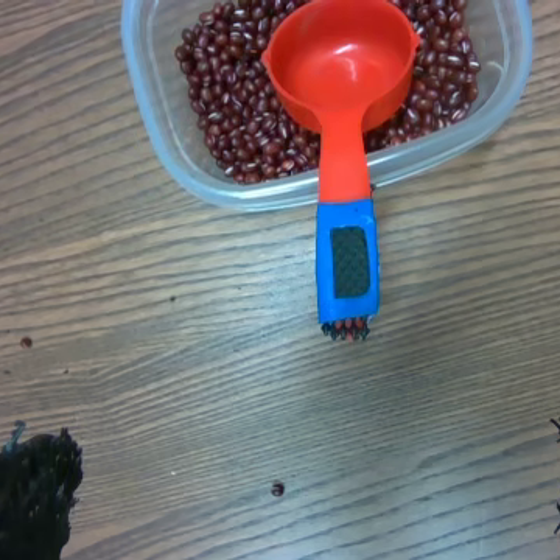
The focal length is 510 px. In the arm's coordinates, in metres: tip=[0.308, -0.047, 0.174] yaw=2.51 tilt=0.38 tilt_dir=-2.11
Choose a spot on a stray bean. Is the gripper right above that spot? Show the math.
Stray bean: pixel (279, 489)
Where the gripper would land: (342, 325)
Offset right in the picture ≈ -0.035 m
Offset up in the picture ≈ -0.093 m
Picture right, in the arm's axes = (cos(yaw), sin(yaw)) = (cos(2.51), sin(2.51)) = (-0.807, 0.590)
Picture up, in the arm's axes = (-sin(yaw), cos(yaw)) = (-0.590, -0.807)
Move = offset right × picture right + offset up × picture up = -0.035 × (-0.807, 0.590) + (-0.093) × (-0.590, -0.807) = (0.083, 0.054) m
New position = tip + move = (0.308, -0.047) + (0.083, 0.054) = (0.391, 0.007) m
Length of the move = √(0.083² + 0.054²) = 0.099 m
Lined up (within 0.02 m)? 0.099 ≥ 0.02, so no
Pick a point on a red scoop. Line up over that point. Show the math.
Red scoop: pixel (336, 72)
Where the gripper would land: (342, 325)
Offset right in the picture ≈ -0.004 m
Offset up in the picture ≈ 0.127 m
Picture right, in the arm's axes = (cos(yaw), sin(yaw)) = (cos(2.51), sin(2.51)) = (-0.807, 0.590)
Picture up, in the arm's axes = (-sin(yaw), cos(yaw)) = (-0.590, -0.807)
Move = offset right × picture right + offset up × picture up = -0.004 × (-0.807, 0.590) + 0.127 × (-0.590, -0.807) = (-0.072, -0.105) m
New position = tip + move = (0.308, -0.047) + (-0.072, -0.105) = (0.236, -0.152) m
Length of the move = √((-0.072)² + (-0.105)²) = 0.127 m
Lined up already (within 0.02 m)? 0.127 ≥ 0.02, so no
